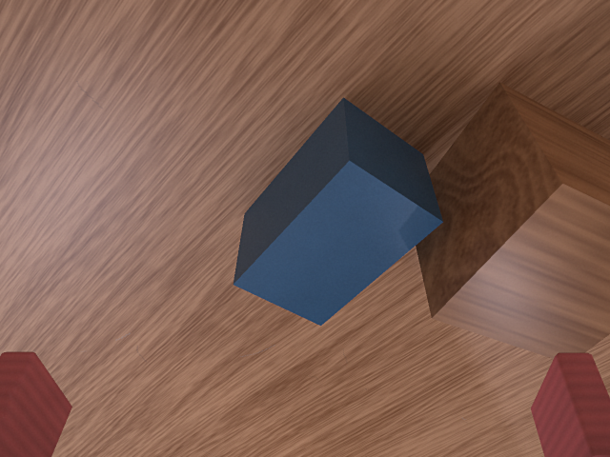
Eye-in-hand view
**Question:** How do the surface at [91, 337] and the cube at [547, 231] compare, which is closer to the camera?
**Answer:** The cube at [547, 231].

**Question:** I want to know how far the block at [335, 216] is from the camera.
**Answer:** Approximately 0.135 meters.

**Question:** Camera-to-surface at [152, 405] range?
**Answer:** Approximately 0.256 meters.

